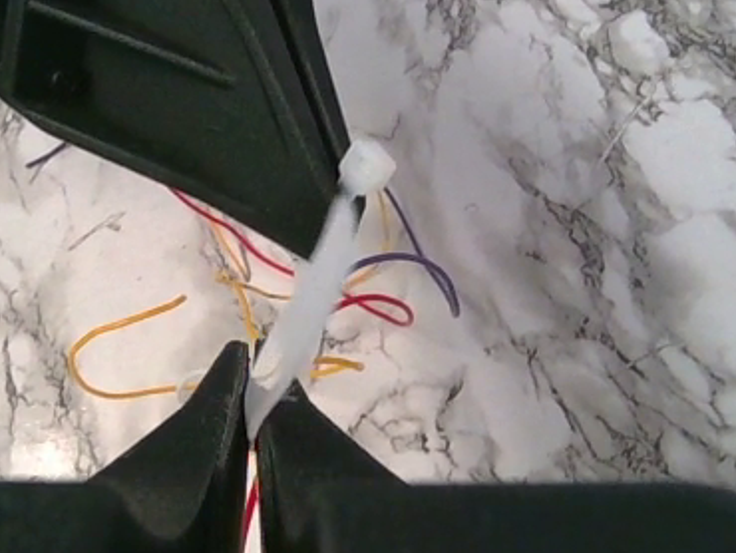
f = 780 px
How much distance separates the camera from pixel [657, 257]?
Approximately 30 cm
Please verify whether the lens is less than 20 cm from pixel [104, 277].
No
depth of pixel [410, 24]
Approximately 38 cm
I'd like to know the distance between pixel [657, 257] and pixel [104, 277].
Approximately 21 cm
Which sits closer to the camera, pixel [303, 124] or pixel [546, 353], in this frame?
Pixel [303, 124]
Tell me how far into the scene pixel [122, 134] sits, measured from the camera.
Approximately 15 cm
What's the depth to pixel [112, 146]?
Approximately 15 cm
